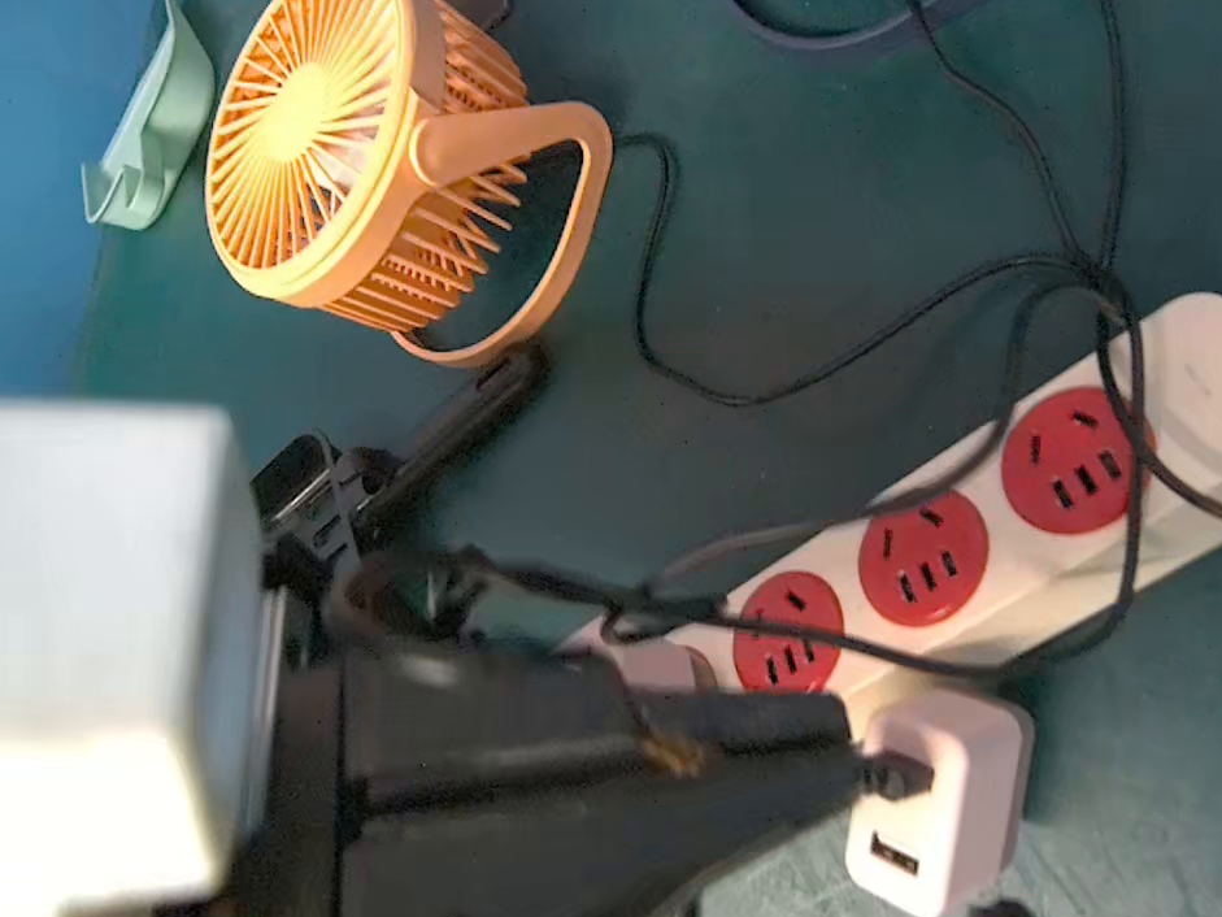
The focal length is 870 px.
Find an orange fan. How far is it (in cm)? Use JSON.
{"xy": [382, 133], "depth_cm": 31.0}
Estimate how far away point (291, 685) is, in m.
0.130
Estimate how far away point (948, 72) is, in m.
0.290
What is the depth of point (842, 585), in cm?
25.0
